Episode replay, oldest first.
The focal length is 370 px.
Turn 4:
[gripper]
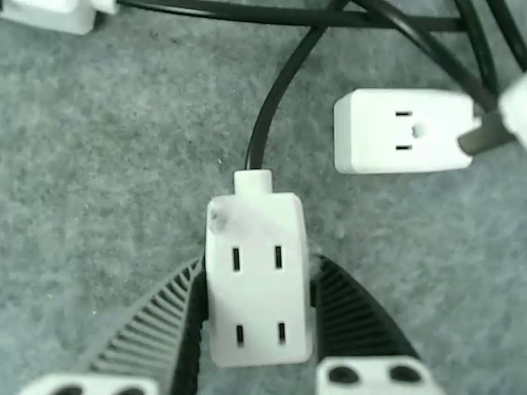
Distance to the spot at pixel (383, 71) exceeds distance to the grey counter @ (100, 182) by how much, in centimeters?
2.5

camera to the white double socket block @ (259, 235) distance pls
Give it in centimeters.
10.5

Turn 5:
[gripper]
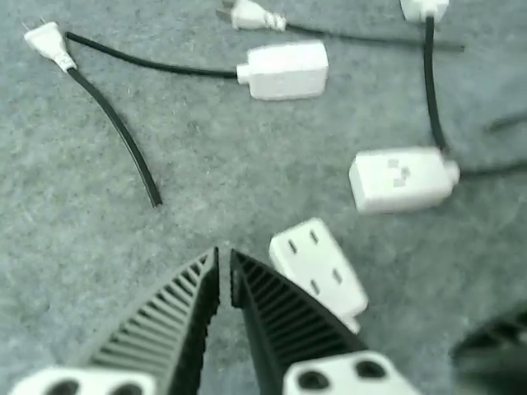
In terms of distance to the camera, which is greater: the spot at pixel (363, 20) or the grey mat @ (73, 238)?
spot at pixel (363, 20)

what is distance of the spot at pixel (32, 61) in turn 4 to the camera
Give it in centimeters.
12.6

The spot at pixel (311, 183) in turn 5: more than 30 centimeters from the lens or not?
No

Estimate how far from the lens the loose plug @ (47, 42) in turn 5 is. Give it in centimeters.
26.5

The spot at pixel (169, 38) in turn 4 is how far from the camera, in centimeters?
13.7

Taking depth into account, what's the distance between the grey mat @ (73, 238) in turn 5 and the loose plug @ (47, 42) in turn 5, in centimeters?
15.3

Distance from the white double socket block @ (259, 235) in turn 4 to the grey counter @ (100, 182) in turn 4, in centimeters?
6.7

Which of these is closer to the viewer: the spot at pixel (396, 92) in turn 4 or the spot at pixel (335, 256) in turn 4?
spot at pixel (396, 92) in turn 4

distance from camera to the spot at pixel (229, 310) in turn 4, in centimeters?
10.4

